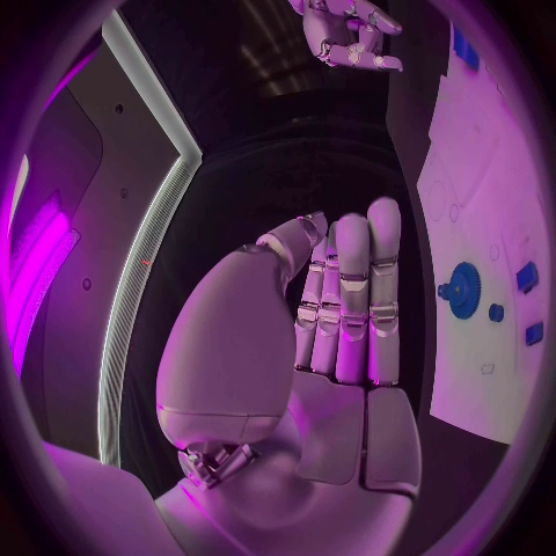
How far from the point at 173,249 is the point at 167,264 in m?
0.101

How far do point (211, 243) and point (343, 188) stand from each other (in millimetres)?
713

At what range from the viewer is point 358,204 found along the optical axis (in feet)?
1.784

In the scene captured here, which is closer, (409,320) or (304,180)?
(409,320)

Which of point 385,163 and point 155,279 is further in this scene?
point 155,279

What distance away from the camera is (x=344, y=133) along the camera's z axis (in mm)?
694

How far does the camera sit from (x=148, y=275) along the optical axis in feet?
3.487

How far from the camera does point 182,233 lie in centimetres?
101.8

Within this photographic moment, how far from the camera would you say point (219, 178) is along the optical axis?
1031mm

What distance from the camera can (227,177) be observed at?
985 mm

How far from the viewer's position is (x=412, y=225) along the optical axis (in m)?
0.457

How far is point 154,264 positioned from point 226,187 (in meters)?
0.840

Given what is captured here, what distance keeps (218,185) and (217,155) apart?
18.82 inches

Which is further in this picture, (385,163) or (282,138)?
(282,138)

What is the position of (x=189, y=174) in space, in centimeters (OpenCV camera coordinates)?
(-93.8, -86.3, 131.5)

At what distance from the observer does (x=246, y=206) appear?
793 millimetres

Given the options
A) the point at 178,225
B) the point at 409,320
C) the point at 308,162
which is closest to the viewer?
the point at 409,320

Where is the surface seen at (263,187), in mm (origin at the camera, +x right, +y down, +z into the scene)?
(-90, -395, 785)

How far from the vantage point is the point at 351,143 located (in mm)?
653

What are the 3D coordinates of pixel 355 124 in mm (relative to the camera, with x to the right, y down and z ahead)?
(445, -735, 691)

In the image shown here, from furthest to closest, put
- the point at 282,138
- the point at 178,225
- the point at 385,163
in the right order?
1. the point at 178,225
2. the point at 282,138
3. the point at 385,163

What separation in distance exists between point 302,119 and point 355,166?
591mm

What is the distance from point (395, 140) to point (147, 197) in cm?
172.0
